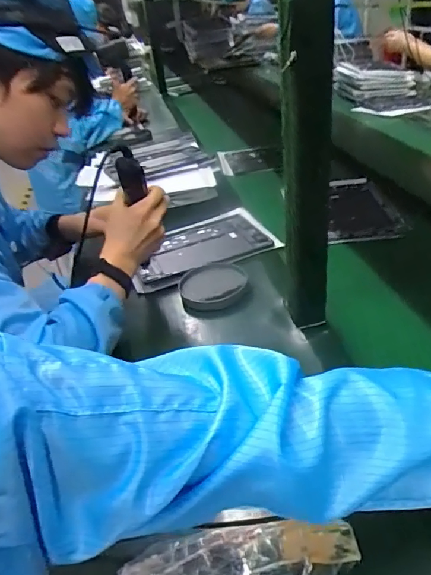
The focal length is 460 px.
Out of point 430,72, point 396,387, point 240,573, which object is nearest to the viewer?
point 396,387

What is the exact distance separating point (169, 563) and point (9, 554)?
8.71 inches

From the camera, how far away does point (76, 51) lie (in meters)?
0.687

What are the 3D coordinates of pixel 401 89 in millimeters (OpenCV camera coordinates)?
(733, -780, 1799)

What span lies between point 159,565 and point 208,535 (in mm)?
50

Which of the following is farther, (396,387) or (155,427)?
(396,387)

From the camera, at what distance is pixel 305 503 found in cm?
31.6

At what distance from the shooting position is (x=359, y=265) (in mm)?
818

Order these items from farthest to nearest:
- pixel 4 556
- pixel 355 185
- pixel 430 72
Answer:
1. pixel 430 72
2. pixel 355 185
3. pixel 4 556

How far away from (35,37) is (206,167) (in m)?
0.553

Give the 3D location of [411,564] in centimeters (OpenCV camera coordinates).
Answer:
(16.5, 23.3, 38.3)

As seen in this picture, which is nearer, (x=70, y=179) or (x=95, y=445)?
(x=95, y=445)

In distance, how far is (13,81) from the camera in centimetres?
63.5

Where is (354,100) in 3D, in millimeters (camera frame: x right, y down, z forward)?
(568, -765, 1864)

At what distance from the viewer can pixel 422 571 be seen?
375mm

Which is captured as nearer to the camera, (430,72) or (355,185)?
(355,185)

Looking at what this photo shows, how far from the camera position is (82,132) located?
1.744 m

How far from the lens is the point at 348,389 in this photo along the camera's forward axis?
12.65 inches

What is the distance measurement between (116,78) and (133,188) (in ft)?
4.403

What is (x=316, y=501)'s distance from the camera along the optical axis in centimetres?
31.4

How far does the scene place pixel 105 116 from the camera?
69.03 inches

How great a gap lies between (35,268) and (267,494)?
846 mm

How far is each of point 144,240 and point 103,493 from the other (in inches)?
18.94
